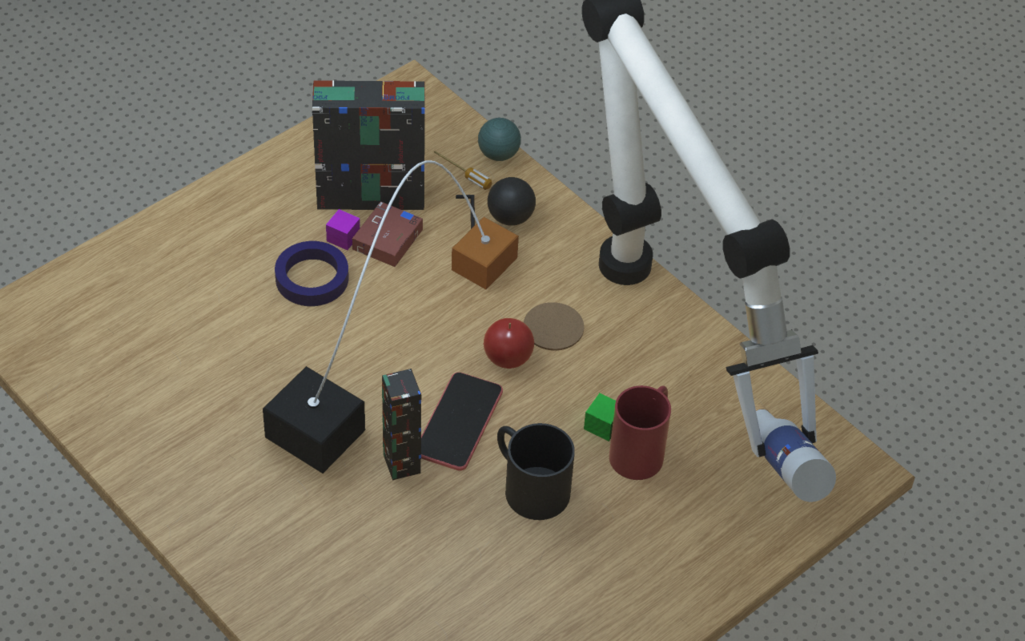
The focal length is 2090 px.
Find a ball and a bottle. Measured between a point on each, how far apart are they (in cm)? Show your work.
Ball: pixel (499, 139), depth ≈ 317.9 cm
Bottle: pixel (795, 457), depth ≈ 269.3 cm
Offset in the image plane ≈ 59.5 cm
Depth offset = 317.9 − 269.3 = 48.6 cm
Distance = √(offset in the image plane² + depth offset²) = √(59.5² + 48.6²) = 76.8 cm
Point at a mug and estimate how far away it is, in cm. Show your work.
Pixel: (537, 469)
Edge pixels: (534, 424), (541, 519)
Size in pixels = √((541 − 534)² + (519 − 424)²) = 95 px
Physical size ≈ 12.7 cm
Depth = focal length × physical size / size in pixels = 2090 × 12.7 / 95 = 279.4 cm
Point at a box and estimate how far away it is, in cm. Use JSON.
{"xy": [401, 424], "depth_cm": 274.0}
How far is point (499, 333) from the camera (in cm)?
292.1
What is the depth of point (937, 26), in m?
4.601
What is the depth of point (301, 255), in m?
3.071
